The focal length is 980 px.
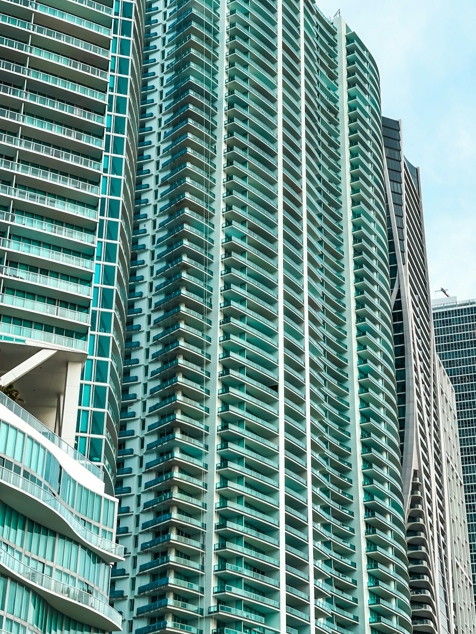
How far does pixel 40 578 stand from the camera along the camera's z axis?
64438 mm

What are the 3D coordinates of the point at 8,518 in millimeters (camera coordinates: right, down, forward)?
(-14979, 13132, 63906)

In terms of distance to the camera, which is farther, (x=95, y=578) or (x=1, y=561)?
(x=95, y=578)

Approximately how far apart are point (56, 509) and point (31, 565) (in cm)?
405

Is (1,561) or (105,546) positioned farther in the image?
(105,546)

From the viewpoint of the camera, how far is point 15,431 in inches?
2576

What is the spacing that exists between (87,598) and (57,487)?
27.2ft

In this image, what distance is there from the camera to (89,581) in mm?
71625

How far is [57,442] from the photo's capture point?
237 feet

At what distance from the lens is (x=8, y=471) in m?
62.8

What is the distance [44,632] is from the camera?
65.6m

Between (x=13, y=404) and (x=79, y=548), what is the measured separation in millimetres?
12412

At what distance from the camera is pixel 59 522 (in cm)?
6781

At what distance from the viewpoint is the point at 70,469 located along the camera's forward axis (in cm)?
7244

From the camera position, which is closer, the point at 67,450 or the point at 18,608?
the point at 18,608

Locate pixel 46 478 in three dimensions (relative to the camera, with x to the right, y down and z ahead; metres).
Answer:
(-13.25, 11.16, 67.75)

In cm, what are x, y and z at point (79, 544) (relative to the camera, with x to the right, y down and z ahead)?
(-1154, 1654, 7125)

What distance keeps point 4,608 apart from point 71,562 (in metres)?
10.2

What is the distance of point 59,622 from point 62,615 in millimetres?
690

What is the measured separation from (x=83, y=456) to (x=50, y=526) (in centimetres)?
892

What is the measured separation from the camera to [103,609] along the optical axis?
237 feet
